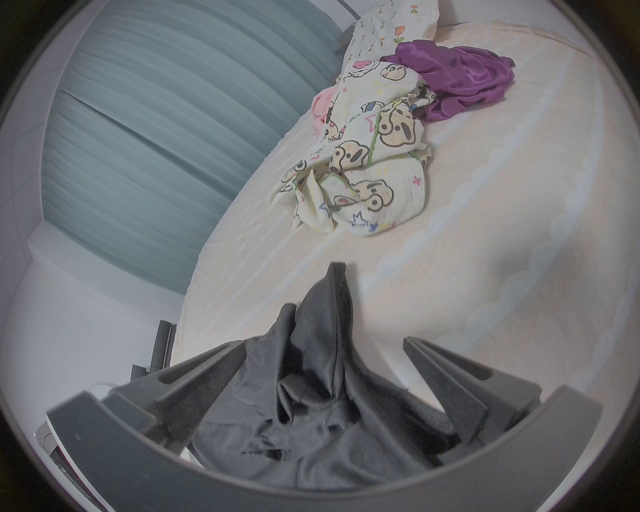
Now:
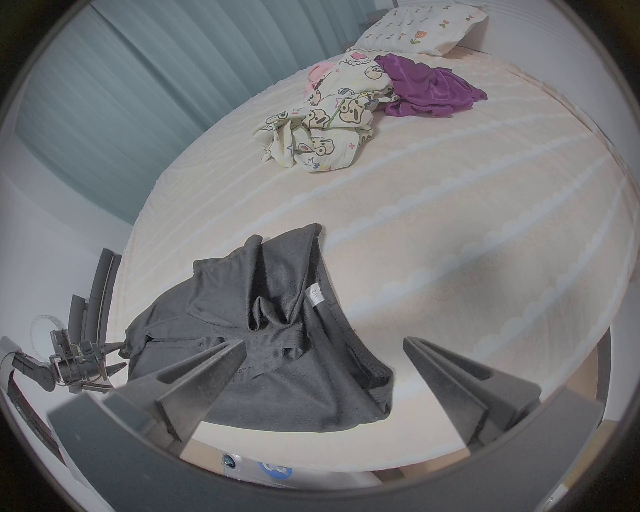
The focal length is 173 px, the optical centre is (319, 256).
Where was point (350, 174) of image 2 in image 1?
[430, 227]
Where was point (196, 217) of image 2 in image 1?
[234, 306]
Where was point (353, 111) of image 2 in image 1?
[401, 127]
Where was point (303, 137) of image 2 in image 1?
[339, 187]
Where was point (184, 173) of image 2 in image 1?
[219, 248]
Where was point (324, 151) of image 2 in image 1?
[380, 202]
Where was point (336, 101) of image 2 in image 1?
[368, 122]
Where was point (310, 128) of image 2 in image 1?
[343, 172]
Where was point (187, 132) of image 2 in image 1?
[218, 204]
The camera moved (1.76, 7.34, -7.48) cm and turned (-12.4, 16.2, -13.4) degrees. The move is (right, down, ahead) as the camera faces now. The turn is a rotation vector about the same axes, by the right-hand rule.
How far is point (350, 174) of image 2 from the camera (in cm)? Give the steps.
Match in image 1: (430, 227)
Lens distortion: too large to triangulate
Depth by eye: about 21.5 cm
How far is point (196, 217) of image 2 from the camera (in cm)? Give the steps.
Match in image 1: (234, 306)
Lens distortion: too large to triangulate
Depth by eye: about 34.2 cm
